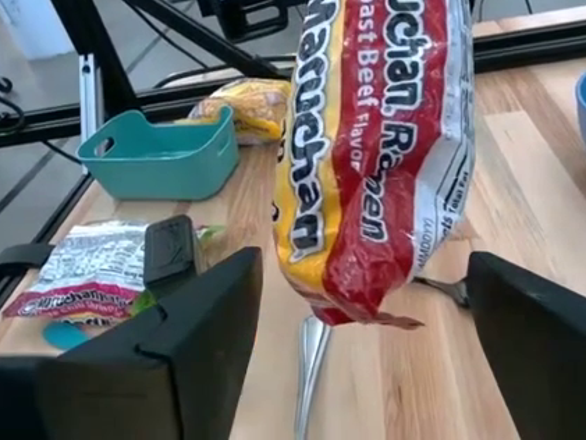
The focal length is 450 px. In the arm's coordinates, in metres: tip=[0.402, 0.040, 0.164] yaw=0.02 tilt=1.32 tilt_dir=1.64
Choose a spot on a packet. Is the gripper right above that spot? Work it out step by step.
Packet: at (379, 121)
Spot straight below the gripper: (368, 269)
Offset right in the image ~ 0.007 m
Offset up in the image ~ 0.008 m
Image right, in the arm's axes = (cos(yaw), sin(yaw)) = (cos(0.02), sin(0.02)) = (1.000, 0.020)
Image up, in the arm's axes = (-sin(yaw), cos(yaw)) = (-0.020, 1.000)
Move = offset right * image right + offset up * image up = 0.007 * (1.000, 0.020) + 0.008 * (-0.020, 1.000) = (0.007, 0.008) m
Goal = tip + move = (0.402, 0.040) + (0.007, 0.008) = (0.409, 0.048) m
Length of the move = sqrt(0.007**2 + 0.008**2) = 0.011 m
Lined up (within 0.02 m)? 0.011 < 0.02, so yes
